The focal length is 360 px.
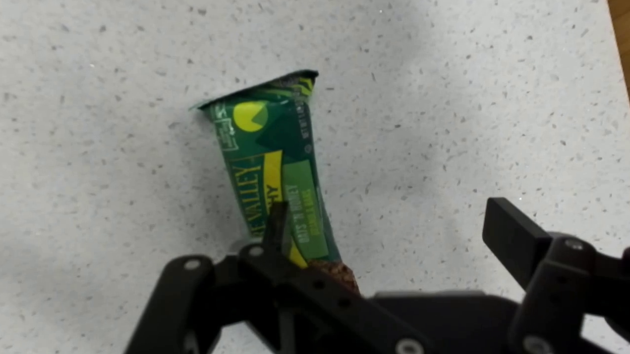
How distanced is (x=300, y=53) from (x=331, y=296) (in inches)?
4.58

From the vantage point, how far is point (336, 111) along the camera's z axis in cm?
17.7

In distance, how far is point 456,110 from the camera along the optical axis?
0.604 feet

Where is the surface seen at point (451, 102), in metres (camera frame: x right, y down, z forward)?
(0.069, -0.038, 0.182)

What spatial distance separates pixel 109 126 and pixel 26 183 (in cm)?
4.9

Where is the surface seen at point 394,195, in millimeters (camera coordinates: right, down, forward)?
(44, 10, 199)

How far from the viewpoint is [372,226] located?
20.5cm

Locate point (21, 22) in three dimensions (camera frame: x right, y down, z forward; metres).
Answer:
(-0.119, -0.063, 0.147)

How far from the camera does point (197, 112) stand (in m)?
0.169

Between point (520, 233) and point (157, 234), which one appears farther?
point (157, 234)

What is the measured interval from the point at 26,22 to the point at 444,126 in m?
0.192

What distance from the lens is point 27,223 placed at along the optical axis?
0.180 m

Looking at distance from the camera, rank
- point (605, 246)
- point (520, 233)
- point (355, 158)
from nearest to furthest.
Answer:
1. point (520, 233)
2. point (355, 158)
3. point (605, 246)

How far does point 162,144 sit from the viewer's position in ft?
0.567

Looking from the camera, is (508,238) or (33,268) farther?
(33,268)

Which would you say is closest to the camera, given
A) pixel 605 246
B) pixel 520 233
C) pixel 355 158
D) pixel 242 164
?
pixel 520 233

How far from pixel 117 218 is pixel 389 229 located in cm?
14.5

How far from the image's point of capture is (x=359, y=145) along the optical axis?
0.185 meters

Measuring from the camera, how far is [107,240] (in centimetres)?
18.8

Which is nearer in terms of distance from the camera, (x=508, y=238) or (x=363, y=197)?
(x=508, y=238)

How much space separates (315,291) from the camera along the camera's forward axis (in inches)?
3.46

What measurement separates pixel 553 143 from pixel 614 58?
0.050 metres

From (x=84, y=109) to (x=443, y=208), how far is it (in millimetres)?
188
